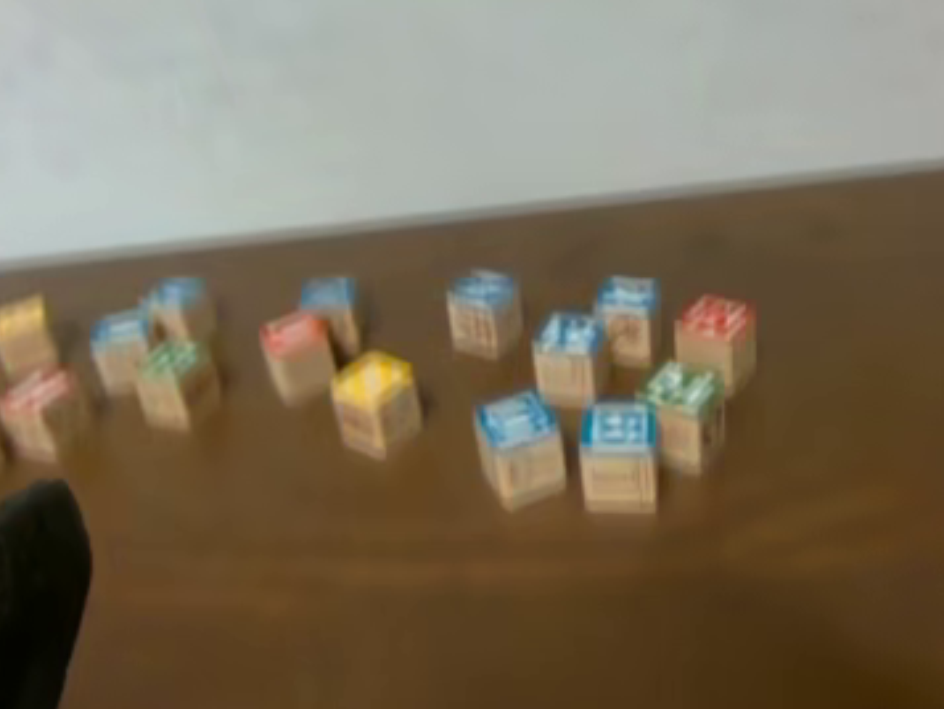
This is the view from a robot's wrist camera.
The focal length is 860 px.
If the cube seen at column 374, row 395 should be pushed toward the block seen at column 522, row 453, do the fingers go on its right or left side in the camera image?
=> left
Suppose something hits the block seen at column 522, row 453 on the side next to the cube seen at column 374, row 395. Does the block seen at column 522, row 453 move left or right in the image?
=> right
